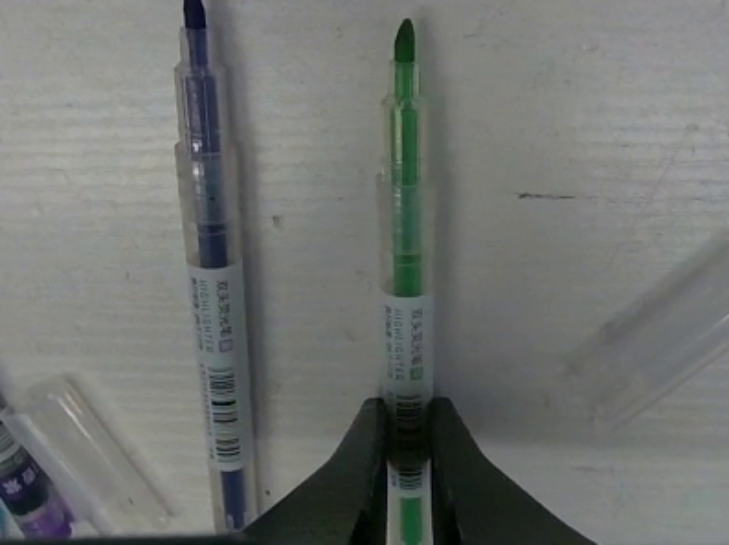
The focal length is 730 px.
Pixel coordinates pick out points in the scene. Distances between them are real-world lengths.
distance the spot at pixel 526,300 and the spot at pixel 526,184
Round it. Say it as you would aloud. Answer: Two centimetres.
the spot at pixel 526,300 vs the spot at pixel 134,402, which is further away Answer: The spot at pixel 134,402.
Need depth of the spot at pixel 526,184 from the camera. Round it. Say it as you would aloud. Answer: Twelve centimetres.
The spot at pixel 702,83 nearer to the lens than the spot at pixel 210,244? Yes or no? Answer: Yes.
